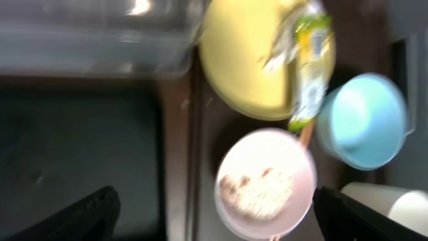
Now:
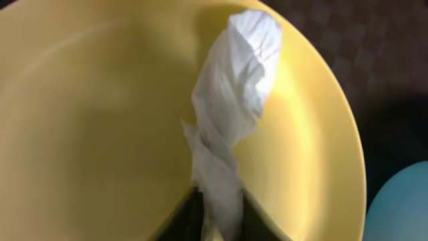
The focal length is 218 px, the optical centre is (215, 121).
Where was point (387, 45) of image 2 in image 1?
[352, 47]
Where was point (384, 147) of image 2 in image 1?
[337, 81]
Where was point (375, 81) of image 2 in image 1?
[342, 57]
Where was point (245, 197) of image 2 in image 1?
on the gripper
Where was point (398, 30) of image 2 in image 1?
[357, 43]
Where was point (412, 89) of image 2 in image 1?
[355, 66]
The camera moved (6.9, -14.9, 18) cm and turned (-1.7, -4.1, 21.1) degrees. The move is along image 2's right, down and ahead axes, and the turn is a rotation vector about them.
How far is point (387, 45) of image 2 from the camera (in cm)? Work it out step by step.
Match in image 1: (352, 47)
Lens distortion: small
Without the rotation = (352, 47) rotated by (1.7, 4.1, -21.1) degrees = (337, -14)
Shift in y = -14 − 45 = -59 px
Pixels from centre = -14 − 121 = -135 px
Depth = (focal length × move down − pixels from centre × move ahead) / shift = (218 × (-14.9) − (-135) × 18) / (-59) = (-3248.2 − (-2430)) / (-59) = -818.2 / (-59) = 13.9 cm
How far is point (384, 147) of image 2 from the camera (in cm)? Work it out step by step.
Match in image 1: (337, 81)
Lens distortion: small
Without the rotation = (337, 81) rotated by (1.7, 4.1, -21.1) degrees = (334, 26)
Shift in y = 26 − 147 = -121 px
Pixels from centre = 26 − 121 = -95 px
Depth = (focal length × move down − pixels from centre × move ahead) / shift = (218 × (-14.9) − (-95) × 18) / (-121) = (-3248.2 − (-1710)) / (-121) = -1538.2 / (-121) = 12.7 cm
